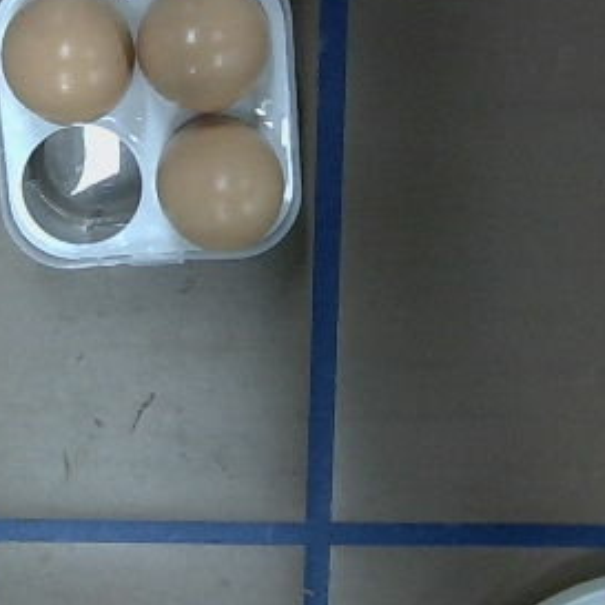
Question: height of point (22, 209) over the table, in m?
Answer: roughly 0.032 metres

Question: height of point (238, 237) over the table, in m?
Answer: roughly 0.057 metres

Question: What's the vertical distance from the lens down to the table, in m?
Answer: roughly 0.372 metres

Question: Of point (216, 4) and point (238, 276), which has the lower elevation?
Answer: point (238, 276)

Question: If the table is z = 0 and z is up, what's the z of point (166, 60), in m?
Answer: roughly 0.057 metres

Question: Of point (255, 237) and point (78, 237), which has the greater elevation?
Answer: point (255, 237)

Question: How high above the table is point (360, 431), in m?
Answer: roughly 0.000 metres

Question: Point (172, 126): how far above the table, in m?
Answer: roughly 0.032 metres

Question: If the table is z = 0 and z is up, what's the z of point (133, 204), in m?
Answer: roughly 0.026 metres

